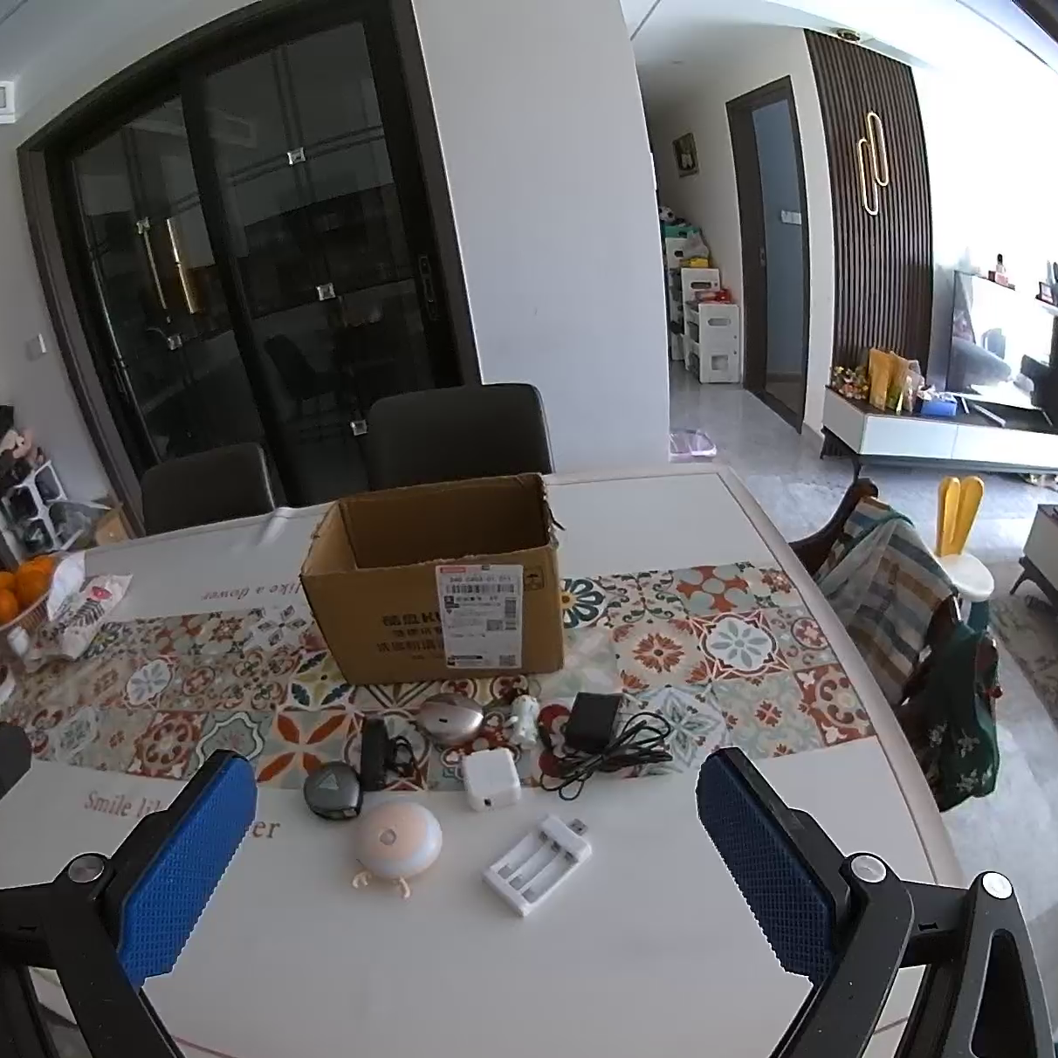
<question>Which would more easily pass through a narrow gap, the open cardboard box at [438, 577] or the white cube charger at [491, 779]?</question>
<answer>The white cube charger.</answer>
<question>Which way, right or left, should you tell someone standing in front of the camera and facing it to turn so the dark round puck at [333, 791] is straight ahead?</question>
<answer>Right.</answer>
